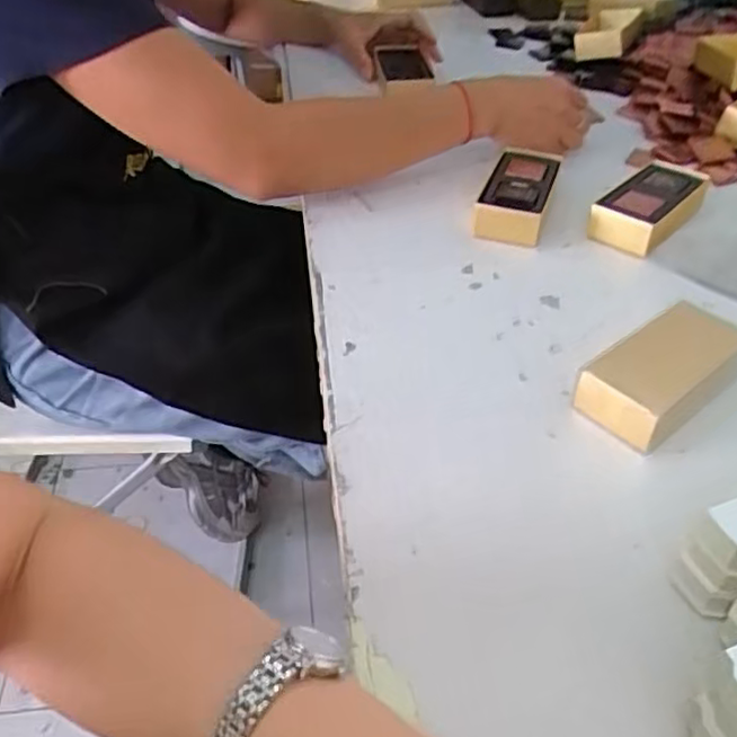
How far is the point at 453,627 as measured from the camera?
0.356 metres

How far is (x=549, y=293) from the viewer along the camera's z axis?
554mm

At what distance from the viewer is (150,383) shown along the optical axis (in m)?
0.787

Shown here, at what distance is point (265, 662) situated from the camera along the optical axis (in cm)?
24.4

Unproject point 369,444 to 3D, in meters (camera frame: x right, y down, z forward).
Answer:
(0.000, 0.046, 0.435)

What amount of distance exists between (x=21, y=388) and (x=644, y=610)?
700 mm

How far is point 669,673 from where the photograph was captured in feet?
1.102

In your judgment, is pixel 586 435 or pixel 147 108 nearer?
pixel 586 435

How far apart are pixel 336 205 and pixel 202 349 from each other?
23.0cm

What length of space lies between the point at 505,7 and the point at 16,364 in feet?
2.775

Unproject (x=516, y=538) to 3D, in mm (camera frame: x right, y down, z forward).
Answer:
(79, 90, 387)

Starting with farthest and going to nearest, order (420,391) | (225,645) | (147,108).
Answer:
(147,108) > (420,391) > (225,645)

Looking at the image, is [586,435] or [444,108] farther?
[444,108]

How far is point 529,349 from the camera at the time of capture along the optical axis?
0.508 metres

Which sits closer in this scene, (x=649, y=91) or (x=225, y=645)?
(x=225, y=645)

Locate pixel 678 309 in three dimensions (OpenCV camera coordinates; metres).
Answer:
(0.207, -0.039, 0.484)

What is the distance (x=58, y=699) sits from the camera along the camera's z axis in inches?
10.59

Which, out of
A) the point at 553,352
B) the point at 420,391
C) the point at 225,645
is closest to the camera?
the point at 225,645

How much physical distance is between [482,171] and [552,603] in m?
0.436

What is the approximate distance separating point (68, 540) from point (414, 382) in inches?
9.74

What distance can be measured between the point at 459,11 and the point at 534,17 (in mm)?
127

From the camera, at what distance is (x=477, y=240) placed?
0.599 m

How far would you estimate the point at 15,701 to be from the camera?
1.018 meters
